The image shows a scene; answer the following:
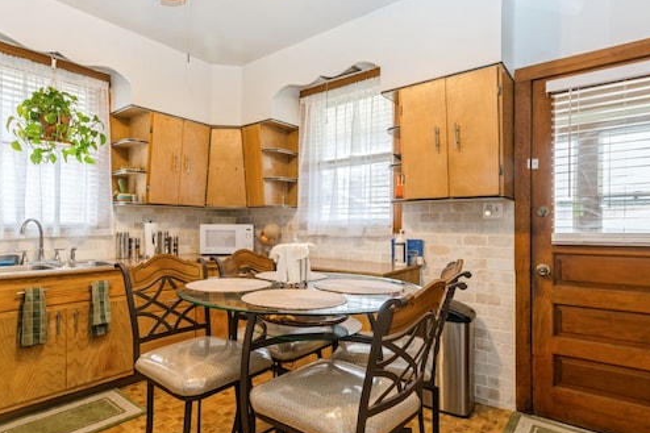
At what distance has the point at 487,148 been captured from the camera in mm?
2629

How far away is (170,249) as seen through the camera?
12.1ft

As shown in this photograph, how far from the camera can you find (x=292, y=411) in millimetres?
1319

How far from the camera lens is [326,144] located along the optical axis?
3797mm

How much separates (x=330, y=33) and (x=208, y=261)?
86.6 inches

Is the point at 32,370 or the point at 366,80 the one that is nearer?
the point at 32,370

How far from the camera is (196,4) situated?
3.00 meters

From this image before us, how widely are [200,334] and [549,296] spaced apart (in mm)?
2623

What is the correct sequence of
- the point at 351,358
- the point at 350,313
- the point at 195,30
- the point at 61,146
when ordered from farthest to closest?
the point at 195,30
the point at 61,146
the point at 351,358
the point at 350,313

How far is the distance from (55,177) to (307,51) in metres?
2.34

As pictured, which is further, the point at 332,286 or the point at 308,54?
the point at 308,54

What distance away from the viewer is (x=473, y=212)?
2963 millimetres

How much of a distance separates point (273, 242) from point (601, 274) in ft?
8.55

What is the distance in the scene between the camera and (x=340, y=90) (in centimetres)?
373

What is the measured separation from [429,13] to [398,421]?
2646 millimetres

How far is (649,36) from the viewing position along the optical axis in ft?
8.18

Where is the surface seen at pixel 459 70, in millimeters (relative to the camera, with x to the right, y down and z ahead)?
(866, -949, 2757)

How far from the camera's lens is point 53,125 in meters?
2.39

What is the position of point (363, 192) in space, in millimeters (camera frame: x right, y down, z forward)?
(322, -202, 3546)

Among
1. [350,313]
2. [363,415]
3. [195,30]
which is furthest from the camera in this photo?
[195,30]

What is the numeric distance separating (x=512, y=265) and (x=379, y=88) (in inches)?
67.5

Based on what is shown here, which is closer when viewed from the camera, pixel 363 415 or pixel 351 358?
pixel 363 415

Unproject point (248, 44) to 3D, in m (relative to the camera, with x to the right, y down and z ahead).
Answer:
(-0.71, -1.56, 3.66)
